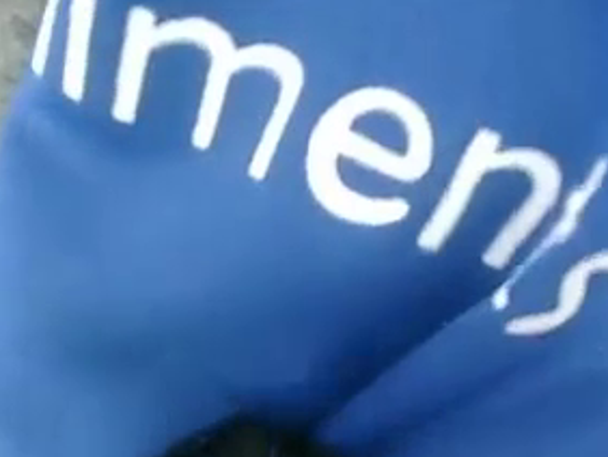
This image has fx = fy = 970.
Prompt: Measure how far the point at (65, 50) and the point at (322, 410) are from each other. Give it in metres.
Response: That's roughly 0.063 metres.

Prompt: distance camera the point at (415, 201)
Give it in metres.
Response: I'd say 0.138 metres.

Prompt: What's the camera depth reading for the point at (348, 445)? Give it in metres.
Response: 0.146 metres, roughly.

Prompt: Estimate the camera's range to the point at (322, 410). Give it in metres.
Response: Maybe 0.145 metres.

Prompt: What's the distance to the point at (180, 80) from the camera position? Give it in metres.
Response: 0.130 metres or so.

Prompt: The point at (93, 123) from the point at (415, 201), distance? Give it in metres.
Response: The distance is about 0.046 metres.

